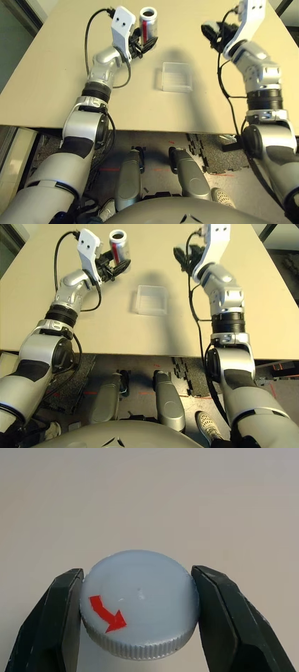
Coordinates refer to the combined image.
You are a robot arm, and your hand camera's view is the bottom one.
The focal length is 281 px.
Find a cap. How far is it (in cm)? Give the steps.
Pixel: (140, 604)
Opposite edges: (80, 605), (198, 605)
Size in pixels = 198 − 80 = 118 px
True size ≈ 4.8 cm
Depth = focal length × true size / size in pixels = 281 × 4.8 / 118 = 11.4 cm
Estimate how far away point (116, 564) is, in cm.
12.5
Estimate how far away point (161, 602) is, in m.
0.112
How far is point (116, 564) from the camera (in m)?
0.125
